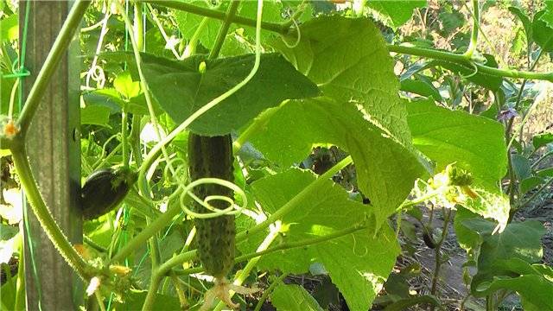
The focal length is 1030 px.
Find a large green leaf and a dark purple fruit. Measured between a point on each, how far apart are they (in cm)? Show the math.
Large green leaf: at (347, 110), depth ≈ 72.6 cm
Dark purple fruit: at (105, 191), depth ≈ 70.7 cm
Offset in the image plane ≈ 17.6 cm
Depth offset = 72.6 - 70.7 = 1.9 cm
Total distance = √(offset in the image plane² + depth offset²) = √(17.6² + 1.9²) = 17.7 cm
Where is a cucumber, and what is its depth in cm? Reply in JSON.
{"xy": [216, 226], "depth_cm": 72.1}
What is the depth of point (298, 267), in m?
1.059
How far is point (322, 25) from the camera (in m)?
0.704
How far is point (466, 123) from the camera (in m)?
0.861
